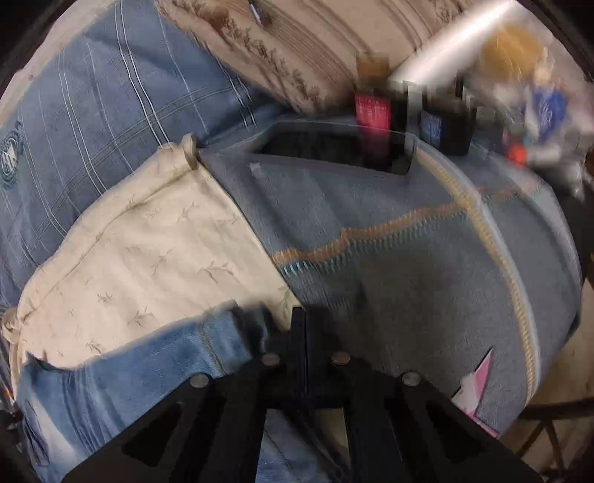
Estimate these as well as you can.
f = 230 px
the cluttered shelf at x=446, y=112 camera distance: 16.4 cm.
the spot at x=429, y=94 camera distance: 18.3 cm.
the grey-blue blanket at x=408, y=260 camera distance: 12.8 cm.
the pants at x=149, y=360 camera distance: 10.4 cm.
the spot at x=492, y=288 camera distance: 10.6 cm.
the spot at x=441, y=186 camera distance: 15.5 cm.
